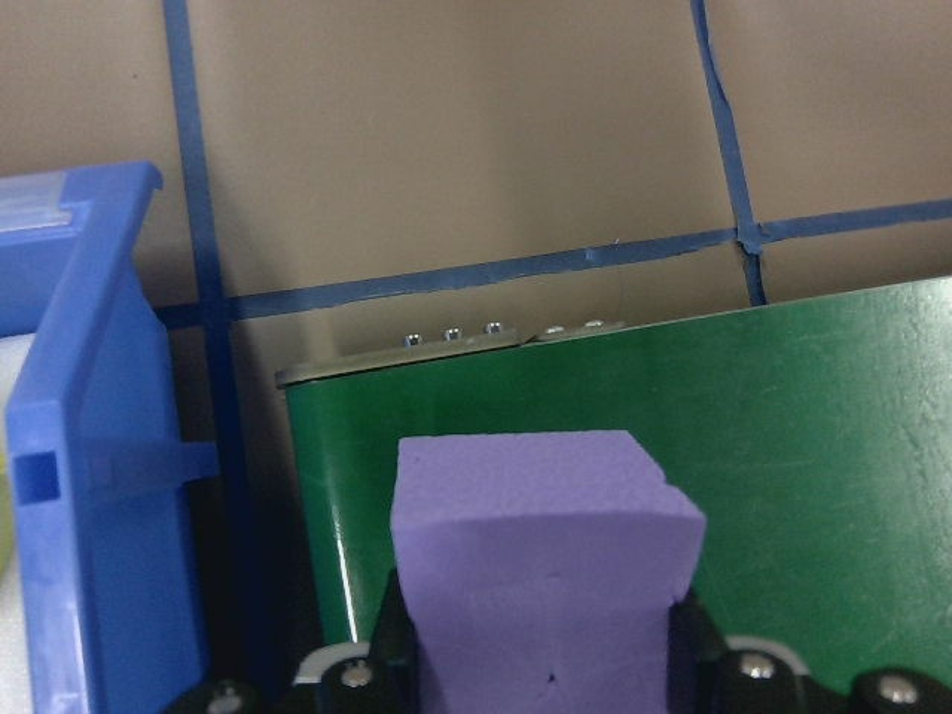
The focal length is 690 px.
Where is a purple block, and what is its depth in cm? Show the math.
Position in the image: (546, 546)
Edges: (399, 572), (692, 572)
Apparent span = 692 - 399 = 293 px
Physical span ≈ 5.8 cm
Distance = focal length × physical span / apparent span = 690 × 5.8 / 293 = 13.7 cm
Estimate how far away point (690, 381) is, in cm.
23.8
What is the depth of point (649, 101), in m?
0.326
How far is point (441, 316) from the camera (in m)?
0.301
